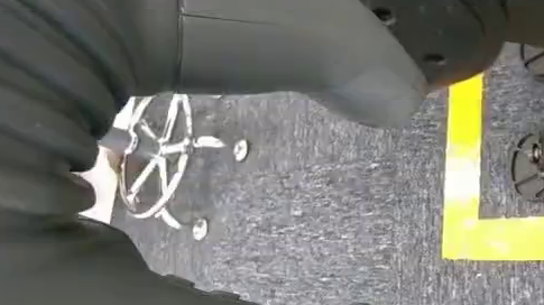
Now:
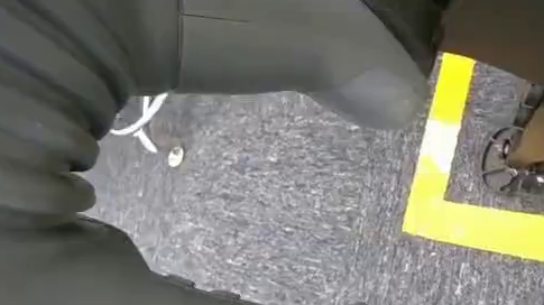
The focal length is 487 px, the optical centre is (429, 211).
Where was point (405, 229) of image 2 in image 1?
[445, 255]
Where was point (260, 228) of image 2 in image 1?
[297, 283]
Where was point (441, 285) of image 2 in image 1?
out of view
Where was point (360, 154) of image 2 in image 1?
[385, 190]
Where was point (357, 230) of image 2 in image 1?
[395, 266]
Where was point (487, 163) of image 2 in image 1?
[516, 172]
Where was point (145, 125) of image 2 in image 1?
[166, 203]
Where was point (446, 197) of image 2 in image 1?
[481, 216]
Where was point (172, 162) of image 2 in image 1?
[197, 235]
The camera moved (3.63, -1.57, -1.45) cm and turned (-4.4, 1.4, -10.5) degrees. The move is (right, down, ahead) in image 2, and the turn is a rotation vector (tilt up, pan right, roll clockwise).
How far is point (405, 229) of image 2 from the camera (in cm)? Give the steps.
Match in image 1: (445, 255)
Lens distortion: small
With the camera's turn undone = (445, 255) rotated by (4.4, -1.4, 10.5) degrees = (428, 219)
Parallax in x = 428 − 405 = 23 px
Pixels from centre = 428 − 429 = -1 px
Depth = (focal length × move right − pixels from centre × move ahead) / parallax = (487 × 3.63 − (-1) × (-1.45)) / 23 = (1767.81 − 1.45) / 23 = 1766.36 / 23 = 76.8 cm
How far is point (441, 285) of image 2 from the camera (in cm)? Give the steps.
Match in image 1: out of view, so can't triangulate
Depth by eye ≈ 71.7 cm
